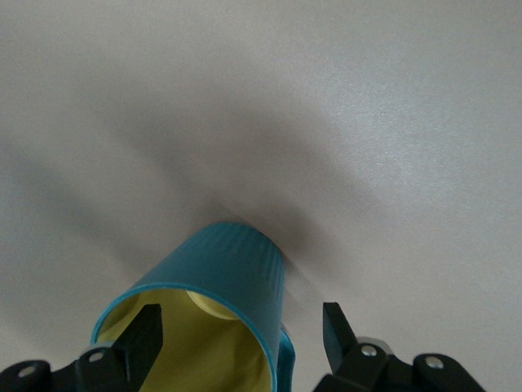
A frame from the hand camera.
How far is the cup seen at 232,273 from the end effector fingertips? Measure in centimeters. It's 3.1 cm.
